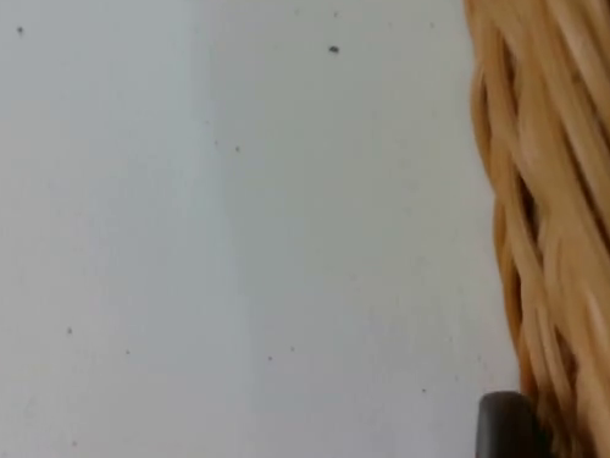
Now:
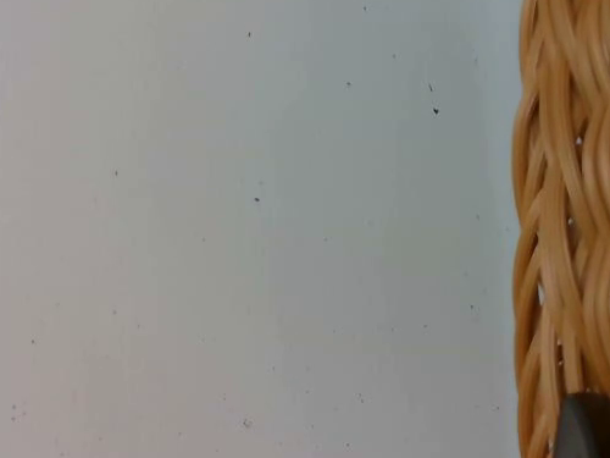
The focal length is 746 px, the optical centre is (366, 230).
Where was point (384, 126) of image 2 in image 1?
out of view
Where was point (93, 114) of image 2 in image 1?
out of view
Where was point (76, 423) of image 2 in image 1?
out of view
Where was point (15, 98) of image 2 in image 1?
out of view
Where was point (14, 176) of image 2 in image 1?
out of view
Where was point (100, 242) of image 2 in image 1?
[23, 184]
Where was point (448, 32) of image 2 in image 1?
out of view
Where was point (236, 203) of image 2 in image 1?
[303, 62]
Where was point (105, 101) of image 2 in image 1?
out of view
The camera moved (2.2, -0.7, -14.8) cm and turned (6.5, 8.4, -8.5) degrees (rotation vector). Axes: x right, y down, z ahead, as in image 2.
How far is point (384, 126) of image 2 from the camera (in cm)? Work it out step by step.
Same point in image 1: out of view, so can't triangulate
Depth ≈ 31.8 cm
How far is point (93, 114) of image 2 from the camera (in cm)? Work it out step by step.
Same point in image 1: out of view, so can't triangulate
Depth ≈ 26.1 cm
